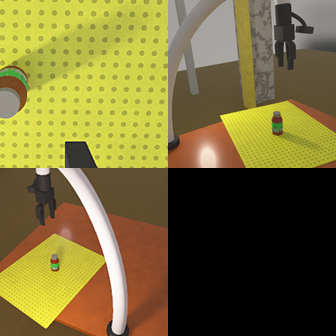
Prompt: Which is further into the scene, the spot at pixel (155,77) or the bottle at (8,92)?
Response: the spot at pixel (155,77)

Prompt: Judge whether the spot at pixel (115,65) lies more than 0.6 meters away from the camera.
Response: no

Prompt: Distance between the spot at pixel (166,123) and the bottle at (8,92) please
Response: 0.238 meters

Prompt: camera to the spot at pixel (166,123) distance pls
Response: 0.447 meters

Prompt: Which is farther out, the spot at pixel (166,128) or the spot at pixel (20,54)?
Response: the spot at pixel (166,128)

Prompt: Work out how far the spot at pixel (73,50) is from the camera's viewpoint.
Response: 0.399 meters

